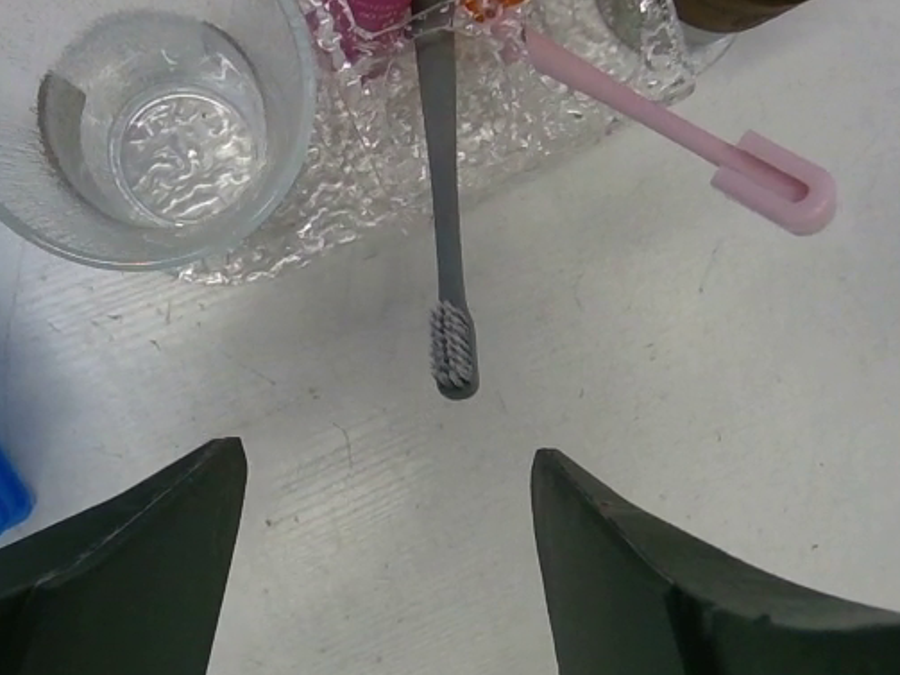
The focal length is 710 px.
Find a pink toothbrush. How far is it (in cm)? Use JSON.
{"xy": [772, 179], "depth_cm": 17.1}
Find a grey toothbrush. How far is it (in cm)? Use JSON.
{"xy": [453, 328], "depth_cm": 16.1}
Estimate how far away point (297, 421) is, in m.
0.29
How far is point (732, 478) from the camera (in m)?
0.33
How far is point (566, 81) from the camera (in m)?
0.21
